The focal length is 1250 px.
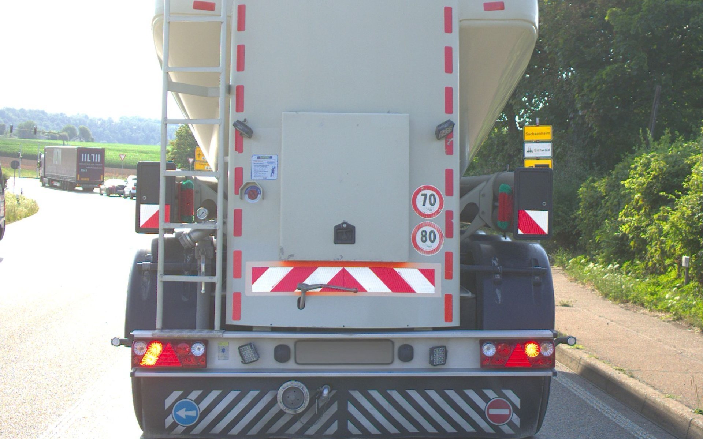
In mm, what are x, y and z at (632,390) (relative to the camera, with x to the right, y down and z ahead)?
(2107, 1301, 9337)

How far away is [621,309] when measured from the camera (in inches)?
642

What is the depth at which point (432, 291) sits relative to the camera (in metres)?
7.11

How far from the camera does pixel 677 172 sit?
63.3ft

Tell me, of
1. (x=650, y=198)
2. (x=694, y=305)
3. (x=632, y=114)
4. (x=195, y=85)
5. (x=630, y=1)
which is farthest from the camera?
(x=630, y=1)

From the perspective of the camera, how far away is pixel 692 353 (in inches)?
454

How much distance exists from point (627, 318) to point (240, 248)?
8806 millimetres

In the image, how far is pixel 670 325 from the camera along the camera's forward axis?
558 inches

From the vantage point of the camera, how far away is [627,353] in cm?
1145

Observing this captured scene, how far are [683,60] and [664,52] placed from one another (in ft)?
2.59

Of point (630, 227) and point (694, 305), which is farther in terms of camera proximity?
point (630, 227)

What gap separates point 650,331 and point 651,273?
20.8 feet

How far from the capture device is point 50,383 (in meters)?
10.0

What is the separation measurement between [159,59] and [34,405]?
9.15 feet

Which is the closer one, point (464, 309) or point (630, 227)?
point (464, 309)

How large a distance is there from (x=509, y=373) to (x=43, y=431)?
300cm

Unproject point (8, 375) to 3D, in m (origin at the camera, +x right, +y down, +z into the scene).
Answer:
(-2.82, 1.32, 10.40)

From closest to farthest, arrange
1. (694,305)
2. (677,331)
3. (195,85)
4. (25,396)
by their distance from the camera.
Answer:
(195,85) → (25,396) → (677,331) → (694,305)

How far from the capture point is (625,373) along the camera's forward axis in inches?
392

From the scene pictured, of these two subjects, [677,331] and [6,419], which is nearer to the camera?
[6,419]

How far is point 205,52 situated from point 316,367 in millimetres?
2084

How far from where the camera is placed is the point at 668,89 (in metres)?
25.9

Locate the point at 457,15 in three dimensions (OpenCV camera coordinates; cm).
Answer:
(63, -116, 734)
